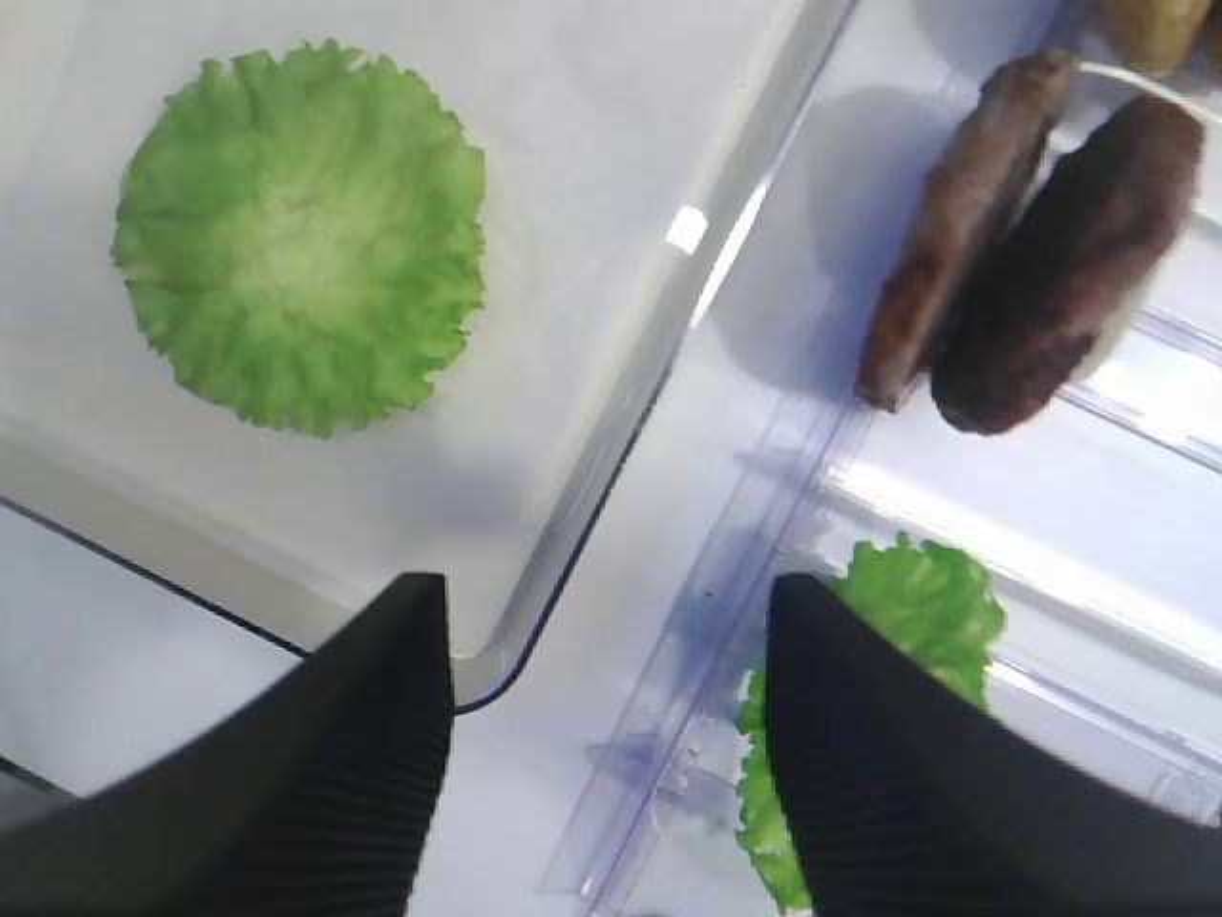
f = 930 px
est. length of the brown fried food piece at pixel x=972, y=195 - 9.2cm
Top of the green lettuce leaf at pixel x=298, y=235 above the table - 2.5cm
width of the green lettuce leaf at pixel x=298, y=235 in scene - 11.0cm
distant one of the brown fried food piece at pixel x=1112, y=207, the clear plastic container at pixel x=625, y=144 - The clear plastic container
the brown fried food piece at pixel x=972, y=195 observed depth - 19.9cm
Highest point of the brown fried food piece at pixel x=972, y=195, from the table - 9.5cm
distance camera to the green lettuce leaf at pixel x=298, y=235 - 28.3cm
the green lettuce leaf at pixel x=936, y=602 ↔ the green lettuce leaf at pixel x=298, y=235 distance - 20.8cm
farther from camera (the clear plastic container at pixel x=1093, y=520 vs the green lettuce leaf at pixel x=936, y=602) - The clear plastic container
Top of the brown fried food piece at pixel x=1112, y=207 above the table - 9.4cm
